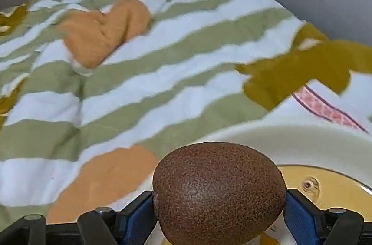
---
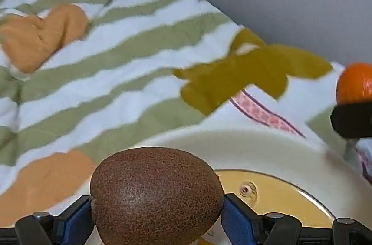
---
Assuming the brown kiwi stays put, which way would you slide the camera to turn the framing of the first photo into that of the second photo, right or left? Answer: right
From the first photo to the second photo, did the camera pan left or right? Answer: right
